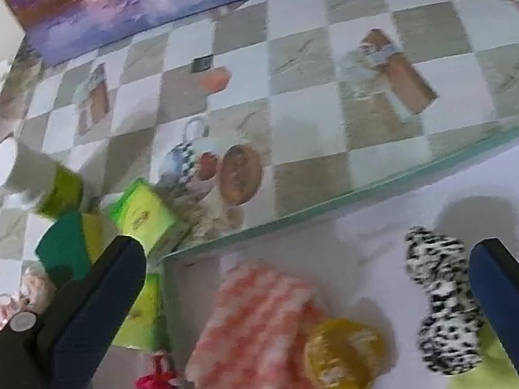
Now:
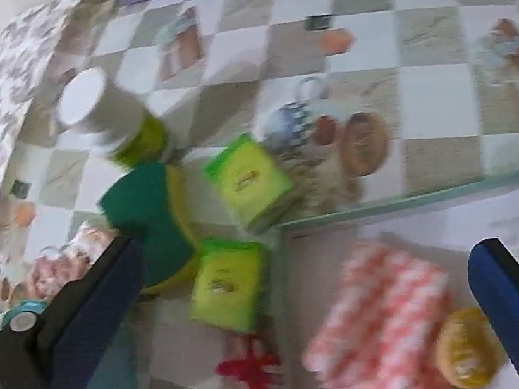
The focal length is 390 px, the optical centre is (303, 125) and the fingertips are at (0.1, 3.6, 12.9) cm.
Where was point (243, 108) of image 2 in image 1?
[142, 154]
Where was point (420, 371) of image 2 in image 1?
[290, 380]
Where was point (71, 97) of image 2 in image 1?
out of view
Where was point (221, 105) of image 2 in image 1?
[125, 153]
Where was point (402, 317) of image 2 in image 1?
[267, 331]
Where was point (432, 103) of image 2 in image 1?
[301, 126]
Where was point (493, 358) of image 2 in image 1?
[366, 366]
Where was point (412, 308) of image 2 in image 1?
[275, 323]
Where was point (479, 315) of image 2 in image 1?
[347, 326]
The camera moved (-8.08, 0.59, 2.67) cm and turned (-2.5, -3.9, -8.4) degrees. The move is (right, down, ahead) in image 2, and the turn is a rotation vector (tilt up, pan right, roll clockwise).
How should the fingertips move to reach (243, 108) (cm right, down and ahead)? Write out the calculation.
Match in image 1: (142, 154)
Lens distortion: too large to triangulate
Depth ≈ 33.7 cm
Right of the camera = (x - centre x) · depth / focal length = (243 - 303) · 33.7 / 390 = -5.2 cm
Down from the camera = (y - centre y) · depth / focal length = (108 - 125) · 33.7 / 390 = -1.5 cm
Offset = (right, down, depth) - fingertips = (-5.2, -1.5, 33.7) - (0.1, 3.6, 12.9) = (-5.3, -5.1, 20.8) cm
Would the fingertips close on that exact spot? no
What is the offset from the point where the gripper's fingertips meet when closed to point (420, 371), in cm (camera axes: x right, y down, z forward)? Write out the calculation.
Match in image 1: (290, 380)
Lens distortion: too large to triangulate
Depth ≈ 17.4 cm
Right of the camera ≈ 6.4 cm
Down from the camera ≈ 13.4 cm
Offset = (right, down, depth) - fingertips = (6.4, 13.4, 17.4) - (0.1, 3.6, 12.9) = (6.3, 9.8, 4.5) cm
Would the fingertips close on that exact spot? no
